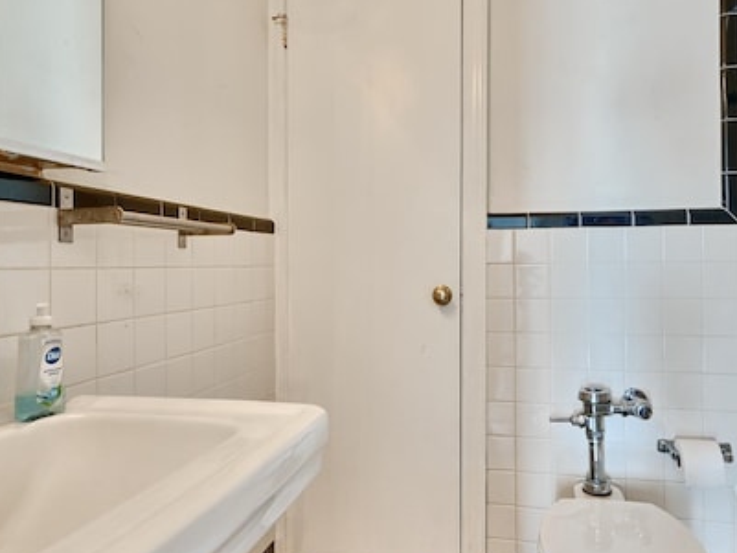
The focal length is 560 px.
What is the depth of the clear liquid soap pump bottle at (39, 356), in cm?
84.0
